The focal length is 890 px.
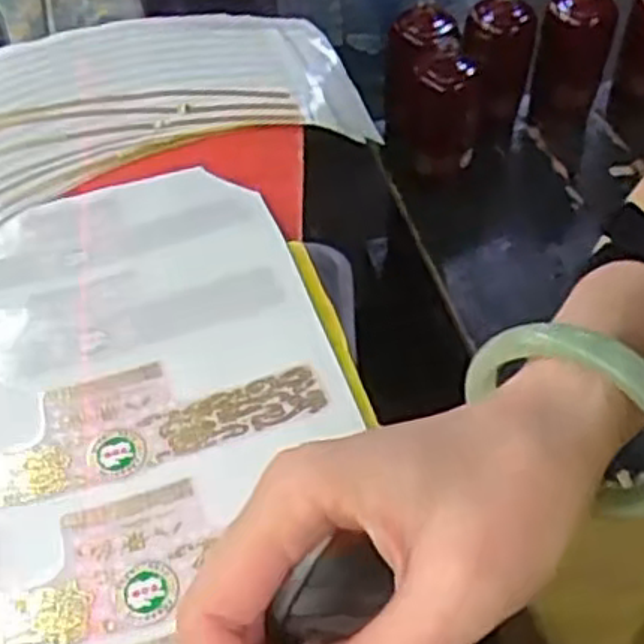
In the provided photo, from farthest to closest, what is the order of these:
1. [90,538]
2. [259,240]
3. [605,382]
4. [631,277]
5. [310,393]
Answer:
1. [259,240]
2. [310,393]
3. [90,538]
4. [631,277]
5. [605,382]

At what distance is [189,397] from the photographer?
0.40 metres

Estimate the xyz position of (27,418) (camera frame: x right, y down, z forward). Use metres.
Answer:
(-0.134, 0.044, 0.395)

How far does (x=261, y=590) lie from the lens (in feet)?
0.73

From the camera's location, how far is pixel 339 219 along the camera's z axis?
1.34m

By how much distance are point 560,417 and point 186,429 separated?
191 millimetres

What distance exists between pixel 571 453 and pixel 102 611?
7.72 inches

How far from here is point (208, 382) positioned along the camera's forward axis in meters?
0.41

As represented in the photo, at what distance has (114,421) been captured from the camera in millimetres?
392

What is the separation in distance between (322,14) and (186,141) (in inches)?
57.75

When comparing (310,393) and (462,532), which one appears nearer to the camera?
(462,532)

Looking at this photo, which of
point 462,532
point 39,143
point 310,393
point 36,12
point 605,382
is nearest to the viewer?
point 462,532

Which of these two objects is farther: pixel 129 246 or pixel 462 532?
pixel 129 246

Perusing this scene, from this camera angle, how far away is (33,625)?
0.34 m

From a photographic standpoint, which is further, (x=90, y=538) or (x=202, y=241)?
(x=202, y=241)

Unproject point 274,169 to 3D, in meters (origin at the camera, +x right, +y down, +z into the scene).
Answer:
(-0.028, -0.088, 0.516)

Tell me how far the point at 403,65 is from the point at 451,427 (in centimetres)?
86.1

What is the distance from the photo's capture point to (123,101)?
22.25 inches

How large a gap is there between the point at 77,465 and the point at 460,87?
80.3cm

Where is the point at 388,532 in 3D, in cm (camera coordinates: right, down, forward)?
(1.7, 5.4, 22.6)

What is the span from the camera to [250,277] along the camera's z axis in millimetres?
446

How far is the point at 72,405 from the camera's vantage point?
1.310ft

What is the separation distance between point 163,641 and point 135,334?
0.508 ft
